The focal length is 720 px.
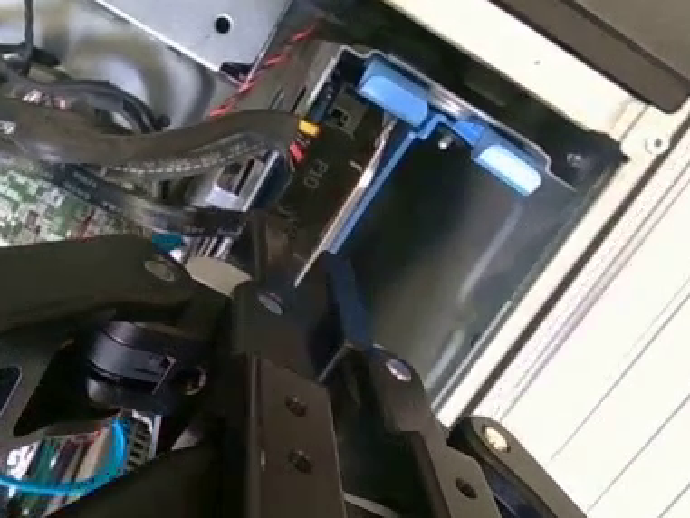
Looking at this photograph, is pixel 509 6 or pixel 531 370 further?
pixel 531 370

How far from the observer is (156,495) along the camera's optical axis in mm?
77

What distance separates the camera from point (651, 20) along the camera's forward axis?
158 mm

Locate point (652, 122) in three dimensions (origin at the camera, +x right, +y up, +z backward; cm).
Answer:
(6.7, 3.0, -16.6)

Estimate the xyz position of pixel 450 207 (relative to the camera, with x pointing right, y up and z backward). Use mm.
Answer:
(36, 18, -255)

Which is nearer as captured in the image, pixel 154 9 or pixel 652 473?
pixel 154 9

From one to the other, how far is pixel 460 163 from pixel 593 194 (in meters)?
0.094

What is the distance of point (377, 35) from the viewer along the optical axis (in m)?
0.175

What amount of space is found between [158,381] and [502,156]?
4.01 inches

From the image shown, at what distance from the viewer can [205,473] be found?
84mm

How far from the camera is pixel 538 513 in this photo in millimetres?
107

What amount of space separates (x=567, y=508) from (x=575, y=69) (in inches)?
3.68

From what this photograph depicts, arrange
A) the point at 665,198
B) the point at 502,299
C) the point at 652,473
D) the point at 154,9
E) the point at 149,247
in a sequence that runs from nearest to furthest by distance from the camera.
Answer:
the point at 149,247 → the point at 502,299 → the point at 154,9 → the point at 665,198 → the point at 652,473

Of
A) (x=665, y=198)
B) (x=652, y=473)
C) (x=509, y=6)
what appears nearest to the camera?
(x=509, y=6)

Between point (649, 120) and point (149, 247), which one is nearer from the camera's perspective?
point (149, 247)

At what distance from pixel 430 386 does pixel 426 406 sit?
0.084 metres

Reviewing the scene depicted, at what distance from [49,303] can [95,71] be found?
23.8 centimetres

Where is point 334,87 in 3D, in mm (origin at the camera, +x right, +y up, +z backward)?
(-3, 40, -173)

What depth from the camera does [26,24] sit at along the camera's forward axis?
0.284 m

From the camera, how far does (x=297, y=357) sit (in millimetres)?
110

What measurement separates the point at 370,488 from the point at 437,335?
11.3cm

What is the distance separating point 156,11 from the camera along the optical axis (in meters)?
0.213

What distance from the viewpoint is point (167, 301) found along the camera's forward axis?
0.344ft
